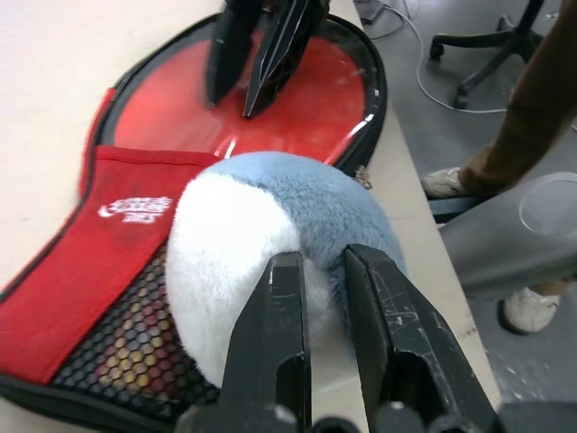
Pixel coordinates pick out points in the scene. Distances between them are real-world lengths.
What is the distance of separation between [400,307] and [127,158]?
0.169m

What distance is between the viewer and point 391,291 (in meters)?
0.073

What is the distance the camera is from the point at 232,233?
10.0 centimetres

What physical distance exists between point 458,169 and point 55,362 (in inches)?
40.76

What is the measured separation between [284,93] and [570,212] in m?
0.264

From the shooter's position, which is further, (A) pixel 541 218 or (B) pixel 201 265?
(A) pixel 541 218

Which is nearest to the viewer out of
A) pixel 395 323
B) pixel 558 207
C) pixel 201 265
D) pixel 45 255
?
pixel 395 323

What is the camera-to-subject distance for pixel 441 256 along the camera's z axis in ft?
0.546

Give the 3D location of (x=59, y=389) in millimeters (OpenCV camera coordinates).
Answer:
(-81, 61, 125)

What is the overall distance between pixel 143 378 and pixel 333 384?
6.8cm

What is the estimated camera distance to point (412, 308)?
68mm

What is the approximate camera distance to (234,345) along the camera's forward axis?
0.207 feet

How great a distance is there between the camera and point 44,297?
0.468 ft

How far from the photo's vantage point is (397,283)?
7.5 cm

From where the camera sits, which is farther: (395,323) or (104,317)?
(104,317)

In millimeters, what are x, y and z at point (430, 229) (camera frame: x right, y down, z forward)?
(70, 6, 174)

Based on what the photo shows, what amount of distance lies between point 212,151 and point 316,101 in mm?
66

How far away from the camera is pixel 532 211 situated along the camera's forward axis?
312 millimetres

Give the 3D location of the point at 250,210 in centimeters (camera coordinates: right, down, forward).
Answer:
(-1.1, -0.2, 10.1)

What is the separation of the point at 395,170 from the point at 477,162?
0.845 m

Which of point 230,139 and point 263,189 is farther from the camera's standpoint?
point 230,139

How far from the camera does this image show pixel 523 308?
75.7 cm

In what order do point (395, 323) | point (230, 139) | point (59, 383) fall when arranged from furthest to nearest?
point (230, 139) → point (59, 383) → point (395, 323)
